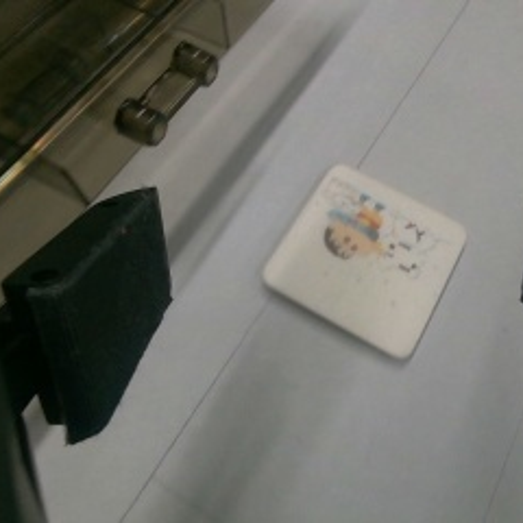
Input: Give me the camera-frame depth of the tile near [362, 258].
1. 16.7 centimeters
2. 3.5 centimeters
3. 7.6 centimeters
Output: 1
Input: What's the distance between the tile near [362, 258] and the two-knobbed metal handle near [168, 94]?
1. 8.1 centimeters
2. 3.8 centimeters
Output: 1
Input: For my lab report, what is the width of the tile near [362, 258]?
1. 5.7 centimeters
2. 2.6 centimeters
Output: 1
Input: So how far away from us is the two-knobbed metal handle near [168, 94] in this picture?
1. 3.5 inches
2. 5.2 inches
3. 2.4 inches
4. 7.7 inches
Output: 2
